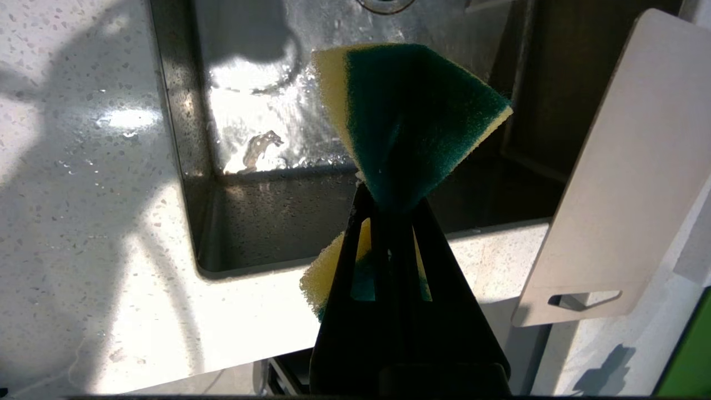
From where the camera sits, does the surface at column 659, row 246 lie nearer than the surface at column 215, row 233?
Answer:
No
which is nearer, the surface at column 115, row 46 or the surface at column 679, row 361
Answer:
The surface at column 115, row 46
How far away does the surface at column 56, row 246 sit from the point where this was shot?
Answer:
About 25.4 cm
